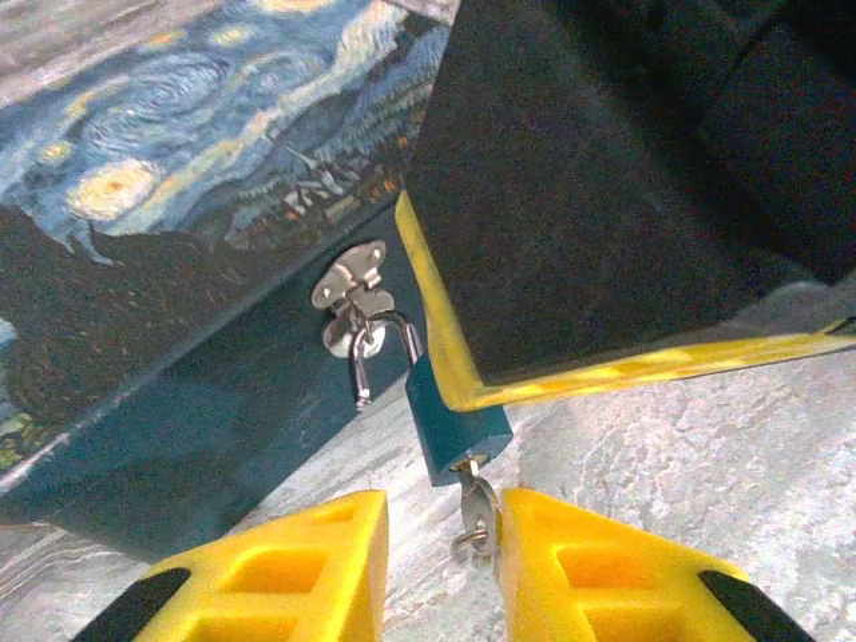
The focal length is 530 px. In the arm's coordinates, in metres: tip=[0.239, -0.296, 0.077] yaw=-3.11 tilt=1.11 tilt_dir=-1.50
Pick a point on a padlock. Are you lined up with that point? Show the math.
Padlock: at (456, 440)
Going straight down, the gripper lands at: (460, 589)
Error right in the image ≈ 0.002 m
Error up in the image ≈ 0.015 m
Image right, in the arm's axes = (cos(yaw), sin(yaw)) = (cos(-3.11), sin(-3.11)) = (-1.000, -0.032)
Image up, in the arm's axes = (-sin(yaw), cos(yaw)) = (0.032, -1.000)
Move = error right × image right + error up × image up = 0.002 × (-1.000, -0.032) + 0.015 × (0.032, -1.000) = (-0.002, -0.015) m
New position = tip + move = (0.239, -0.296) + (-0.002, -0.015) = (0.237, -0.311) m
Length of the move = √((-0.002)² + (-0.015)²) = 0.015 m
Lined up (within 0.02 m)? 0.015 < 0.02, so yes
